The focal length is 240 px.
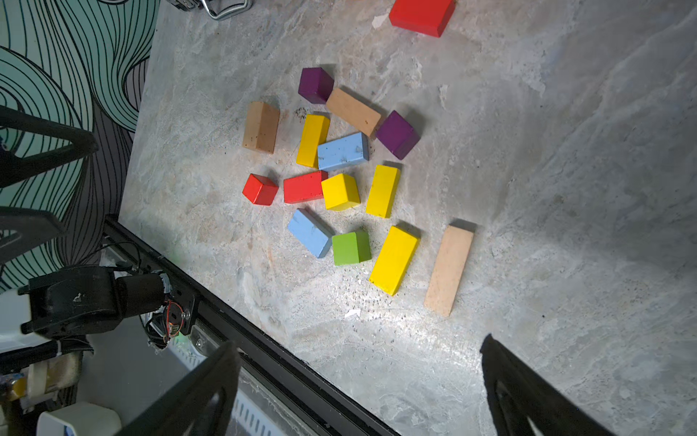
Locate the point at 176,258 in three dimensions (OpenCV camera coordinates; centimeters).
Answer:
(-31.5, 7.1, 43.4)

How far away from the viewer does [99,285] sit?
13.94 inches

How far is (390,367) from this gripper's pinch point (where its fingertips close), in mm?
190

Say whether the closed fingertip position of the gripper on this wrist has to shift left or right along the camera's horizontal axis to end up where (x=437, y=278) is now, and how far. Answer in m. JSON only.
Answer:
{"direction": "right", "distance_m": 0.077}

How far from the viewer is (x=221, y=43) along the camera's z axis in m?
0.415

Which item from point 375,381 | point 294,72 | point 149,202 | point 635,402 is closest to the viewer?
point 635,402

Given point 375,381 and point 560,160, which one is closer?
point 560,160

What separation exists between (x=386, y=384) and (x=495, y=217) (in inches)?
7.50

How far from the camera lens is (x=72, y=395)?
0.588 metres

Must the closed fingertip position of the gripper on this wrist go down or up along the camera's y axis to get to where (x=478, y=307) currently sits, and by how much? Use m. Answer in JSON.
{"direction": "down", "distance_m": 0.028}

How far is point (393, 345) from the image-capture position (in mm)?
255

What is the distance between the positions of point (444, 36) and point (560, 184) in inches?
6.87

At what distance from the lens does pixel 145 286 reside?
1.295 feet

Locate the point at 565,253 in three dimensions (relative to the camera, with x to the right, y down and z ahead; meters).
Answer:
(0.172, 0.029, 0.200)

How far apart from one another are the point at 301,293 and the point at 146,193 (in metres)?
0.422

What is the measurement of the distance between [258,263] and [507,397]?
323mm

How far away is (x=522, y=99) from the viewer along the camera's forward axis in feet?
0.719

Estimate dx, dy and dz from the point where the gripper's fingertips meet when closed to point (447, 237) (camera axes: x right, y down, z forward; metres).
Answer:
(0.086, -0.032, 0.132)

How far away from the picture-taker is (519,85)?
0.221 meters

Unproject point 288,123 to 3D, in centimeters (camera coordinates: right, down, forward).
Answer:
(-9.1, -11.8, 33.8)

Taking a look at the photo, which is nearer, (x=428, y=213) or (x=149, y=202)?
(x=428, y=213)

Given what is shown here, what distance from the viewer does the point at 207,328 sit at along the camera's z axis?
38.3 cm

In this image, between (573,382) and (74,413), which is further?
(74,413)

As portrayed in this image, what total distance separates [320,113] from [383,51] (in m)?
0.100

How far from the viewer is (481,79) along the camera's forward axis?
0.771 ft

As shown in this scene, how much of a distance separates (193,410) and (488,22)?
0.331 metres

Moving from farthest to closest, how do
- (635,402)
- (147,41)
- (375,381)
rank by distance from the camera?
1. (147,41)
2. (375,381)
3. (635,402)
